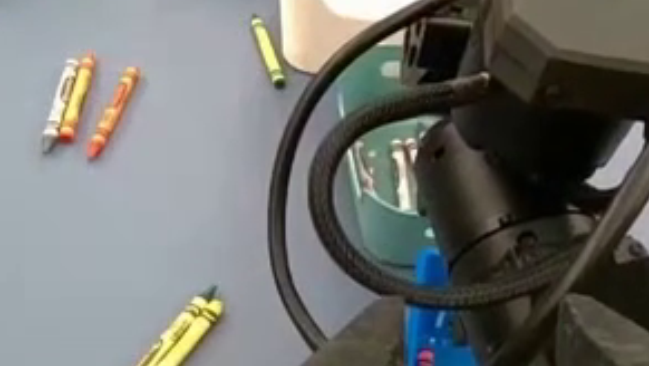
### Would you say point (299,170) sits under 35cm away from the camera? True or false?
False

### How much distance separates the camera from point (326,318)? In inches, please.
15.9in

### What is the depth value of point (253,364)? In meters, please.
0.380m

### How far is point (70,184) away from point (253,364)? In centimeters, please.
16.8cm

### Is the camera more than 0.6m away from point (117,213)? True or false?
False

